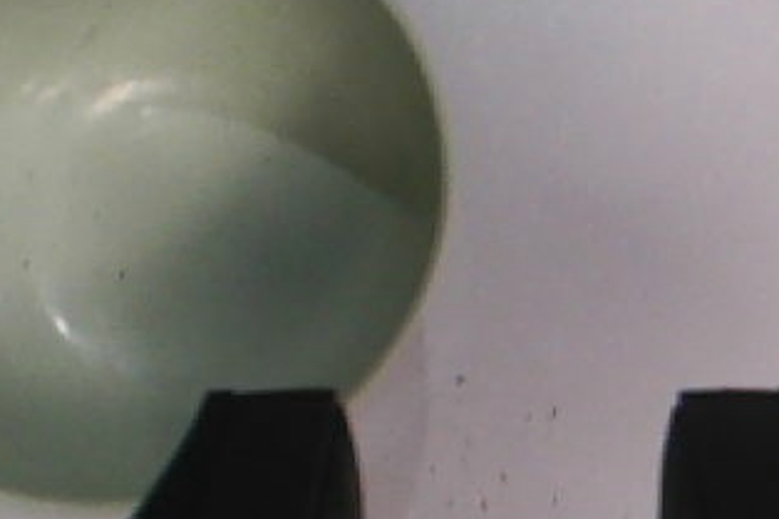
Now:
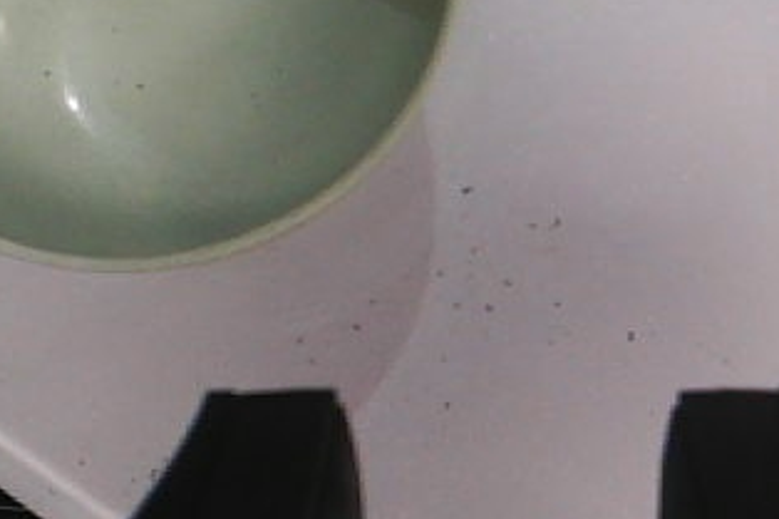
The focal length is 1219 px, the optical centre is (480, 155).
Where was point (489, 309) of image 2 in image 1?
[483, 503]
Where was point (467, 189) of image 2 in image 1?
[461, 379]
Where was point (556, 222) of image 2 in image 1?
[552, 408]
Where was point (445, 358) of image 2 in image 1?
out of view
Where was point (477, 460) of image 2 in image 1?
out of view
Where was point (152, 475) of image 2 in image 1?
out of view
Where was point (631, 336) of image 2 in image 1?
out of view
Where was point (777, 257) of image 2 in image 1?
out of view
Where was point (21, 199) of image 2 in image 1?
out of view
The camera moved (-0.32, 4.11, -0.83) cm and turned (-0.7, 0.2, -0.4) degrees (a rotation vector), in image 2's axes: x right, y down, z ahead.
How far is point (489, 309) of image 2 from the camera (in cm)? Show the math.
Match in image 1: (483, 503)
Lens distortion: small
With the camera's turn undone = (483, 503) rotated by (0.7, -0.2, 0.4) degrees = (476, 487)
Parallax in y = 487 - 309 = 178 px
Pixels from centre = 487 - 155 = 332 px
Depth = (focal length * move down - pixels from centre * move ahead) / parallax = (1219 * 4.11 - 332 * (-0.83)) / 178 = (5010.09 - (-275.56)) / 178 = 5285.65 / 178 = 29.7 cm
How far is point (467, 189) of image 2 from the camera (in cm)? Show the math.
Match in image 1: (461, 379)
Lens distortion: small
With the camera's turn undone = (461, 379) rotated by (0.7, -0.2, 0.4) degrees = (455, 363)
Parallax in y = 363 - 189 = 174 px
Pixels from centre = 363 - 155 = 208 px
Depth = (focal length * move down - pixels from centre * move ahead) / parallax = (1219 * 4.11 - 208 * (-0.83)) / 174 = (5010.09 - (-172.64)) / 174 = 5182.73 / 174 = 29.8 cm
